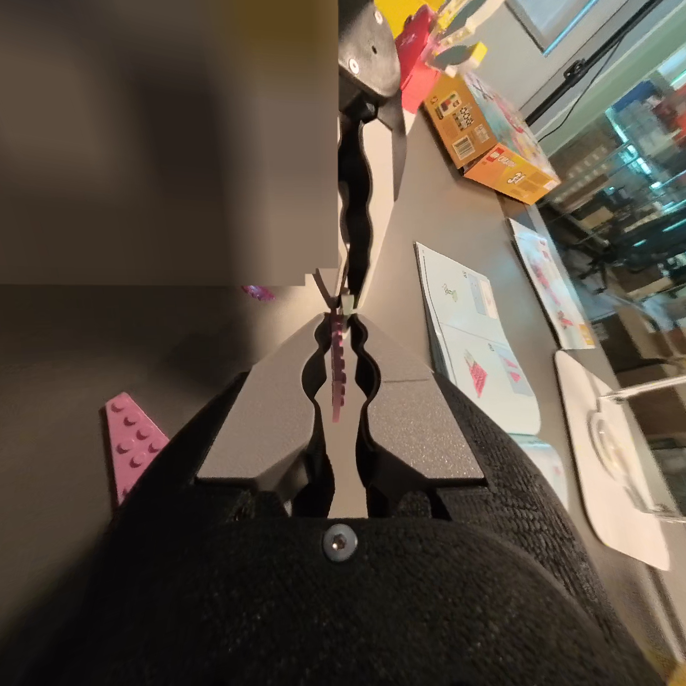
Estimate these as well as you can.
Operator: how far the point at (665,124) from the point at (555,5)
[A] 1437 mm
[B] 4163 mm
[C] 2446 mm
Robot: A
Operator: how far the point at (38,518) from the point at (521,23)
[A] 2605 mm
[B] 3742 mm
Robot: B
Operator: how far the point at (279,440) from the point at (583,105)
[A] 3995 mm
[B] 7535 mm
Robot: A
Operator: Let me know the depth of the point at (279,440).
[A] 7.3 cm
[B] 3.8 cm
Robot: A
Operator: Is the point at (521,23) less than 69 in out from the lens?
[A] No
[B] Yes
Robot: A
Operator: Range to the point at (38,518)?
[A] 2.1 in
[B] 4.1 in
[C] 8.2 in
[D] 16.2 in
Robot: B
